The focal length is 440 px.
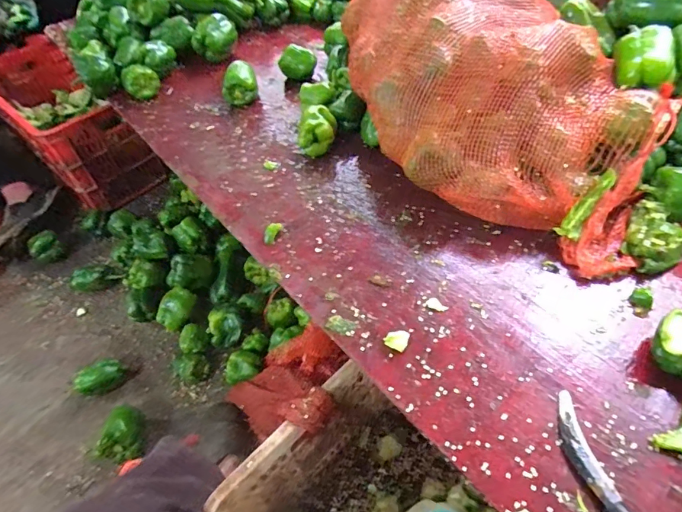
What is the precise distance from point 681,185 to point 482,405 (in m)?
0.41

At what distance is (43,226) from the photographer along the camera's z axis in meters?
0.98

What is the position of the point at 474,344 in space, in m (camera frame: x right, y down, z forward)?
(0.163, 0.107, 0.523)

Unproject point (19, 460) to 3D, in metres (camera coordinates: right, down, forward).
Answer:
(-0.548, 0.350, 0.770)

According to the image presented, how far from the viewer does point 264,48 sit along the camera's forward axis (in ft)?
3.37

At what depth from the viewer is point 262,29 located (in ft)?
3.39

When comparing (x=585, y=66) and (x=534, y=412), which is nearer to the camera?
(x=534, y=412)

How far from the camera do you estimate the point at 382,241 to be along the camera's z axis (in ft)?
2.10

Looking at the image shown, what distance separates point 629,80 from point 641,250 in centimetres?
23.6

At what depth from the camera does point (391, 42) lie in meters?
0.66

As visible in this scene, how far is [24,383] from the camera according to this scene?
856 mm

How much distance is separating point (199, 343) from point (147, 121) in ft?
1.44

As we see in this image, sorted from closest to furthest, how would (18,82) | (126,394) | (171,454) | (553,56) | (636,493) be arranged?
(636,493)
(171,454)
(553,56)
(126,394)
(18,82)

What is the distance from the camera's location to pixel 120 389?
85.1 centimetres

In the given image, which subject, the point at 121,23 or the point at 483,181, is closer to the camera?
the point at 483,181

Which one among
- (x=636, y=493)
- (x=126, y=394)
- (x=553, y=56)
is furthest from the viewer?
(x=126, y=394)

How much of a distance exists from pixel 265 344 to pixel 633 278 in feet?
2.11

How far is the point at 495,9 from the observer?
2.085ft

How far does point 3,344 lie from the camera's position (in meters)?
0.90

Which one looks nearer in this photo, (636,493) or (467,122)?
(636,493)

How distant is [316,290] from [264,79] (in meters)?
0.54

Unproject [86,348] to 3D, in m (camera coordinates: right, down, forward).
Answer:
(-0.513, 0.186, 0.905)

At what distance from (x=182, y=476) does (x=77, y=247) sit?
0.71 meters
